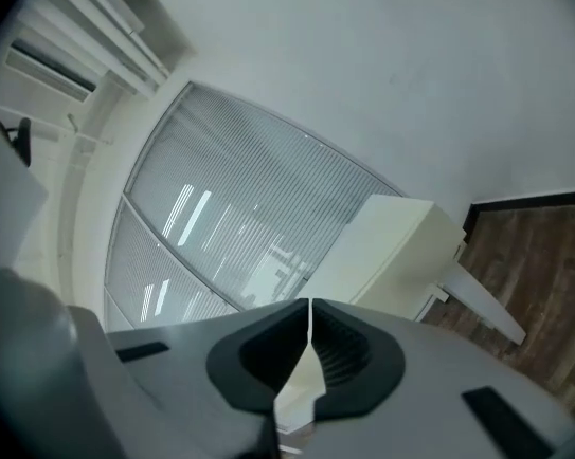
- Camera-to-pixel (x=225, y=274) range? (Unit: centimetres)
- 96.2cm
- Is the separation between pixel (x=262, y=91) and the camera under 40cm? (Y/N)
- N
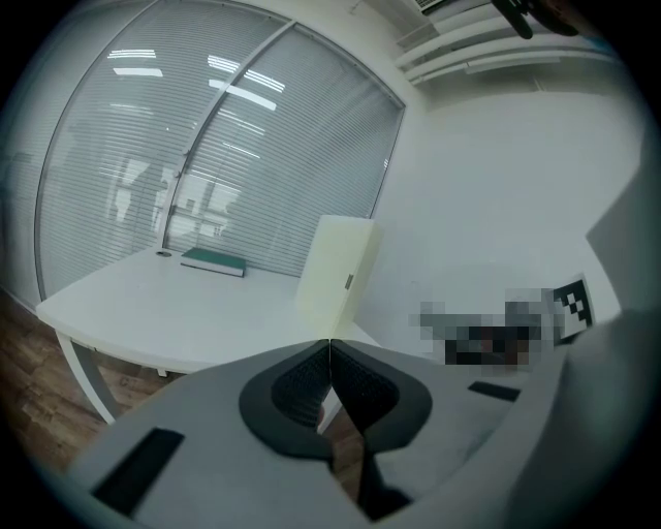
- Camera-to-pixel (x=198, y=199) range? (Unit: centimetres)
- 56.9cm
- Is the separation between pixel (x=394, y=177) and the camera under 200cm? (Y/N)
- Y
